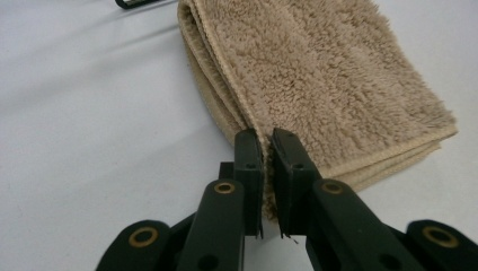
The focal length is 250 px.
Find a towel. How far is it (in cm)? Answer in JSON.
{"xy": [302, 69], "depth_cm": 11.9}
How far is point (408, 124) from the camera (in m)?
0.11
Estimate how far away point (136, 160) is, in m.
0.11
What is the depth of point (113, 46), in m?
0.14
